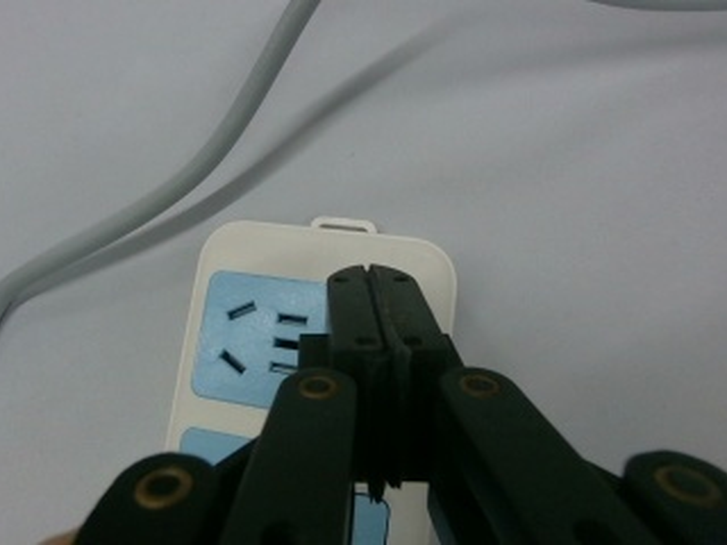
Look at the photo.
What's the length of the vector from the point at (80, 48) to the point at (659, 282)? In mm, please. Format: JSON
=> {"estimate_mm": 223}
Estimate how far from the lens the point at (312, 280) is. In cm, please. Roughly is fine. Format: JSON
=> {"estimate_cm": 13}
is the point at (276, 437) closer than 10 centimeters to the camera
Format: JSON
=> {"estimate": true}
